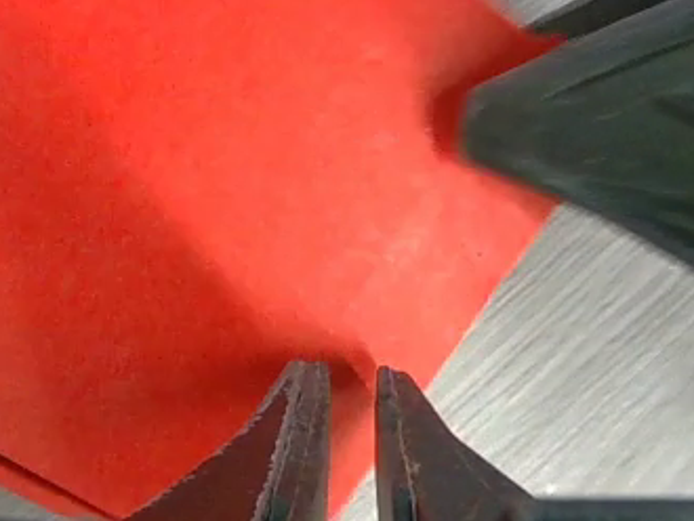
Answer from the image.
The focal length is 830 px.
- farther object (pixel column 417, row 330 | pixel column 602, row 431): Pixel column 602, row 431
- distance camera to pixel column 497, row 248: 6.1 inches
- far object pixel column 196, row 429 vs pixel column 566, row 91: Pixel column 196, row 429
- pixel column 257, row 366 depth (from camera): 6.0 inches
